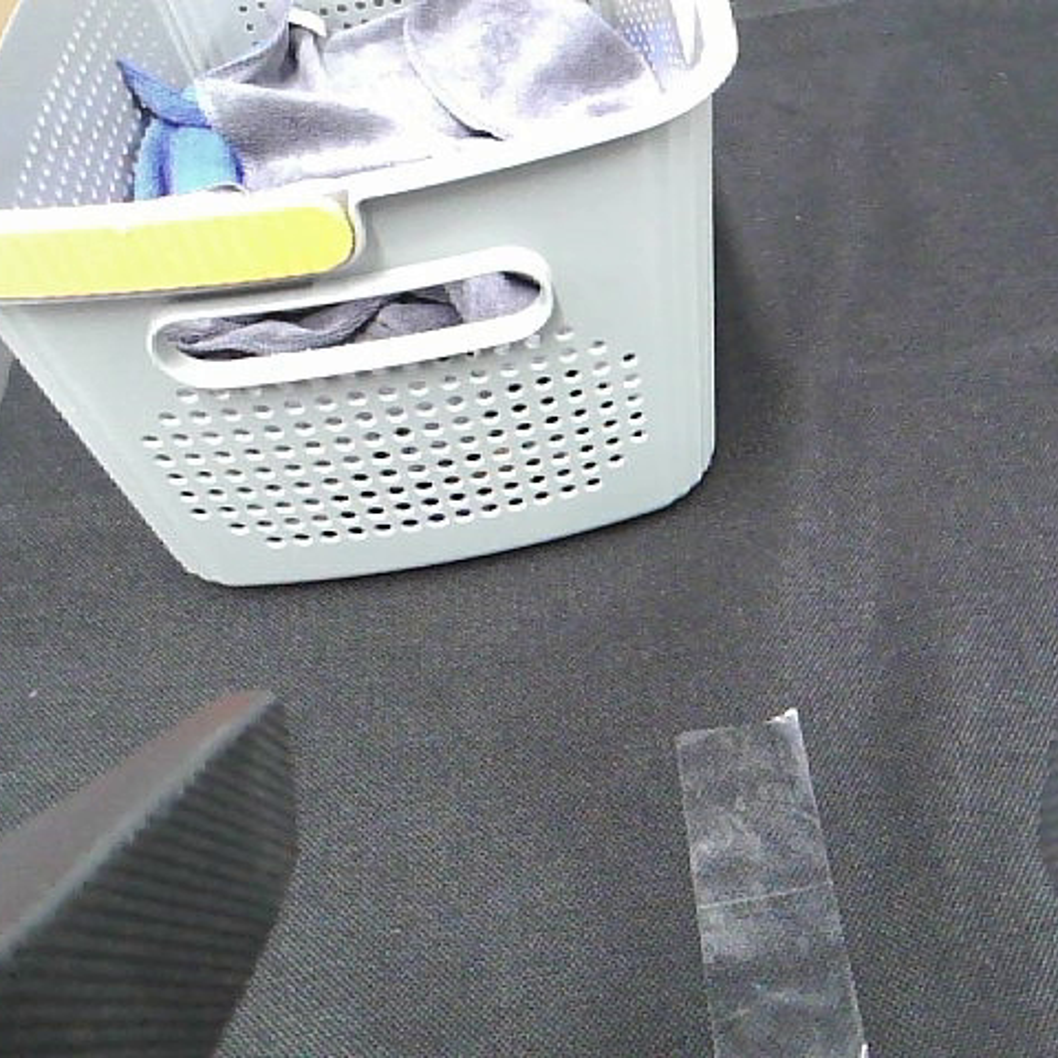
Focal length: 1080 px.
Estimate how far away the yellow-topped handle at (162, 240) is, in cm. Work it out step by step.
True size: about 2.6 cm
Edges: (159, 198), (166, 293)
Size in pixels = sqrt((166 - 159)^2 + (293 - 198)^2) = 95 px
Distance from the camera = focal length * true size / size in pixels = 1080 * 2.6 / 95 = 29.6 cm
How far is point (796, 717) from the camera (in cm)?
39.5
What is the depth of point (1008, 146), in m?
0.608
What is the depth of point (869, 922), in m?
0.348
